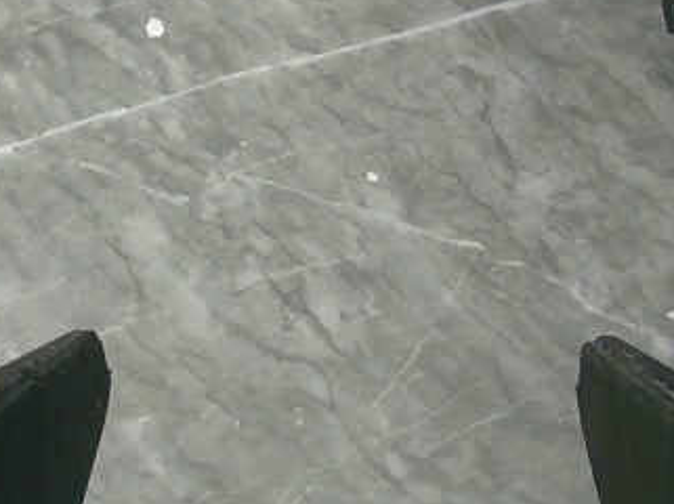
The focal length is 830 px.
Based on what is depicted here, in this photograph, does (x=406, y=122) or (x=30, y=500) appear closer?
(x=30, y=500)

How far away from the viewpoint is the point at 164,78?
30.4 cm

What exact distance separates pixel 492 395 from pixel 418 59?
0.124m

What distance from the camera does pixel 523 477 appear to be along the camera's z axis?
279 millimetres

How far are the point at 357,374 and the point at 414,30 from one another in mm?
127

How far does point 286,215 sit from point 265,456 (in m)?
0.084

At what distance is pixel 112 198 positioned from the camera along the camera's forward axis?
298 millimetres

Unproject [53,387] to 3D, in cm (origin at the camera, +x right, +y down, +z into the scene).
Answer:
(-4.2, 2.0, 12.4)

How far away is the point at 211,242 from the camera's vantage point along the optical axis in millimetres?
295

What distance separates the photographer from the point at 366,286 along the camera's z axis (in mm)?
290

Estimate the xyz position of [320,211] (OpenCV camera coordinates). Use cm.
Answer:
(-0.6, -1.5, 29.5)

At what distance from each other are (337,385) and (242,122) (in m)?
0.100

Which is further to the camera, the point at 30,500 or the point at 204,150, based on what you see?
the point at 204,150

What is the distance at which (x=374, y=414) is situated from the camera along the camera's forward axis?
284 mm

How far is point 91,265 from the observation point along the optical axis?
295mm

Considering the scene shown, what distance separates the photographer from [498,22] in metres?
0.303

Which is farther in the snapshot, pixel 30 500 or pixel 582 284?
pixel 582 284

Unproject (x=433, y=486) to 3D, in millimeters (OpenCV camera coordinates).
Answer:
(33, 80, 280)

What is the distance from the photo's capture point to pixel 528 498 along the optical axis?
278mm

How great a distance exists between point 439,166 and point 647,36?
0.092 metres

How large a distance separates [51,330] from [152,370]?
38 mm
